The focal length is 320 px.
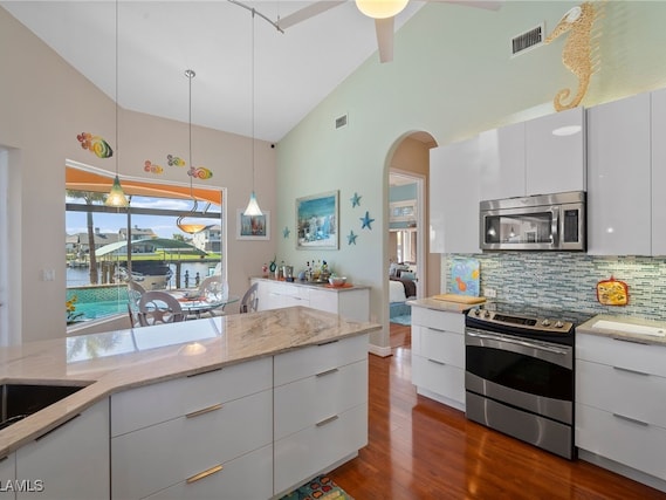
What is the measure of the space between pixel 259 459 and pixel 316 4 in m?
2.60

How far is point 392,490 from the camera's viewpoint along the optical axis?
6.30 ft

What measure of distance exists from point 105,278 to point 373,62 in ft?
14.8

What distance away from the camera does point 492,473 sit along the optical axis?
2.04m

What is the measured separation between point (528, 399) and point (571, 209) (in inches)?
54.6

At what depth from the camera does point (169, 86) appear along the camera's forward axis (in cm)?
415

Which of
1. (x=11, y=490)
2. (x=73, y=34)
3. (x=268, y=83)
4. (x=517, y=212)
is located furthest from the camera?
(x=268, y=83)

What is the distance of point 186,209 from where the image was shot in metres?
5.16

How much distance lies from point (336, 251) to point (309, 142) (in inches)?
73.7

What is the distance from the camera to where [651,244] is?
1.99 meters

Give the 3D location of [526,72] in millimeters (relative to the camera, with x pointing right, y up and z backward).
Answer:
(1697, 1560, -2820)

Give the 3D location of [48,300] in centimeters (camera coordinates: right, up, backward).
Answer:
(-290, -51, -334)

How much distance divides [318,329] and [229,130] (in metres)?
4.44

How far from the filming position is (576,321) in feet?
7.37

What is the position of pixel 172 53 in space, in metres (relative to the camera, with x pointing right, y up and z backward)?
(-1.76, 2.16, -3.58)

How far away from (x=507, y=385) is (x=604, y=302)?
0.96 m

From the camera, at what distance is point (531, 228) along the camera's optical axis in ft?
8.19

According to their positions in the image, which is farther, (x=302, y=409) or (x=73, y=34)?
(x=73, y=34)

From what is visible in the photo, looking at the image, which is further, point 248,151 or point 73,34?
point 248,151

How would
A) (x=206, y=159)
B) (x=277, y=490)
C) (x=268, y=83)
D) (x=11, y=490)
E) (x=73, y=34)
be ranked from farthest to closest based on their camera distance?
(x=206, y=159), (x=268, y=83), (x=73, y=34), (x=277, y=490), (x=11, y=490)

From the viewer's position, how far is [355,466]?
2.11m

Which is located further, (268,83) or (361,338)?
(268,83)

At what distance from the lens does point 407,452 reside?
2262 mm
